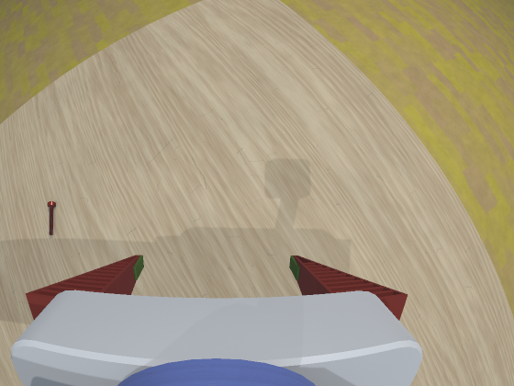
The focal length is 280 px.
How far are the tips of the gripper jaws from the bolt?
Answer: 19.4 cm
Which way should the end effector shift to line up with the spot at pixel column 87, row 216, left or right?
Answer: Left
to point at the spot at pixel column 415, row 289 how must the gripper move in left right and up down
Answer: 18.4 cm right and 4.9 cm down
The spot at pixel column 85, row 185 sits on which side of the fingers, left or right?
Answer: Left
Could you estimate how far the spot at pixel column 87, row 216 is from the camera?
Answer: 26.4 cm
If we only count the gripper's forward direction, how far is the spot at pixel column 415, row 289 from the fingertips?
Answer: 2.3 cm
How far forward, along the gripper's axis, is the spot at pixel column 85, row 185 from the tips of the jaws?
Answer: 10.8 cm
